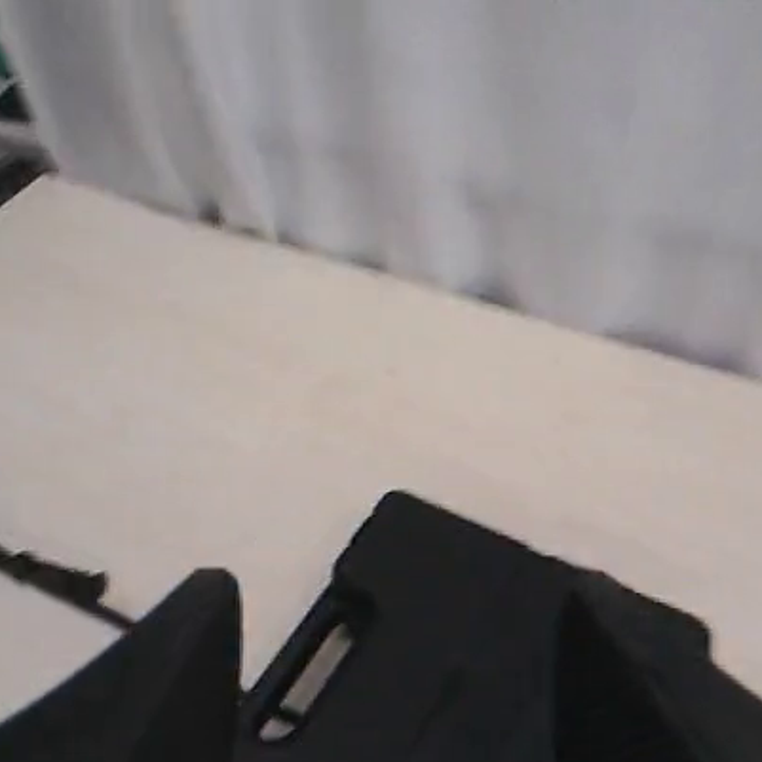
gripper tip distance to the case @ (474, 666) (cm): 41
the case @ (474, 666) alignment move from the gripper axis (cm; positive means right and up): [6, -23]
